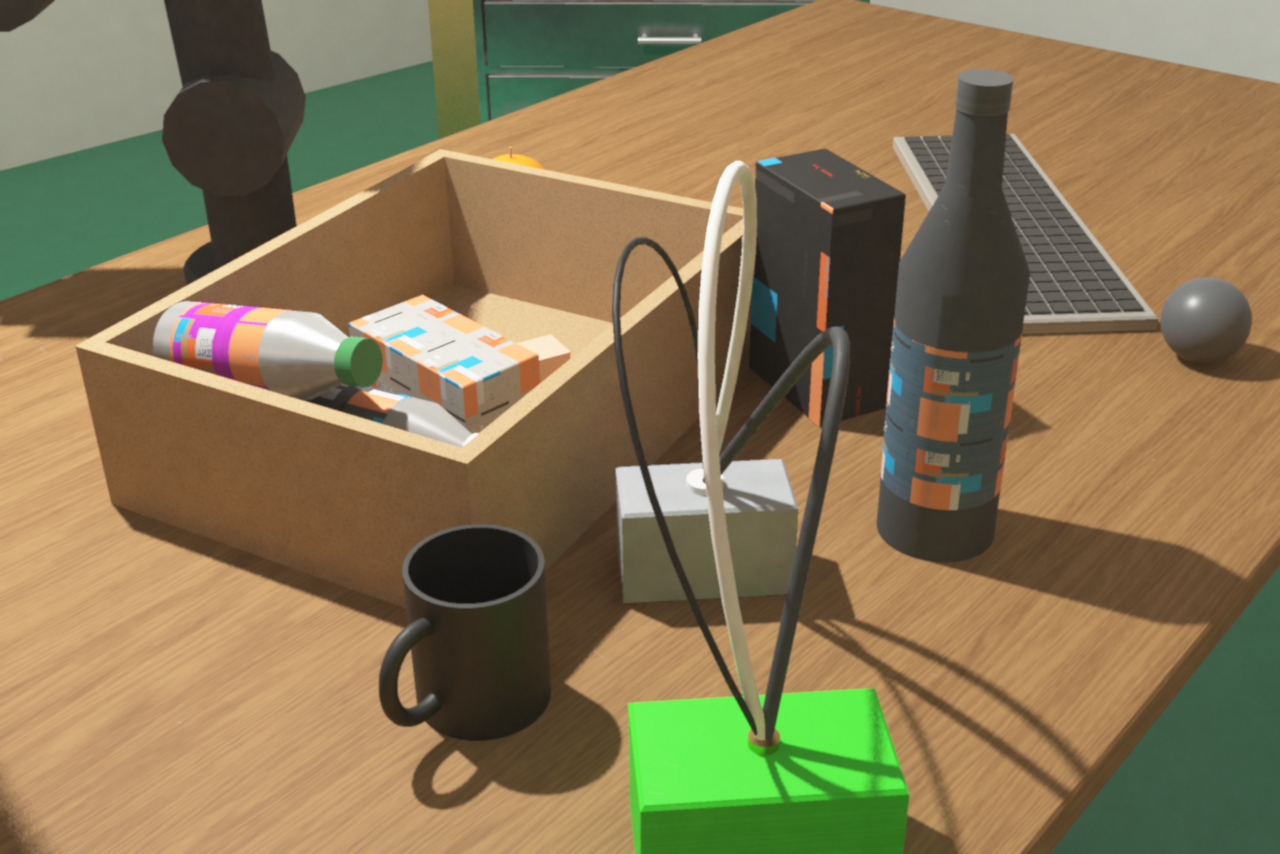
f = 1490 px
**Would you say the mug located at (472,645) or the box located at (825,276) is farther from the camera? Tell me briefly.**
That's the box.

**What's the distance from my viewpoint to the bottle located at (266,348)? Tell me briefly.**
Close to 91.6 centimeters.

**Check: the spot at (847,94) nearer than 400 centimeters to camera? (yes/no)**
Yes.

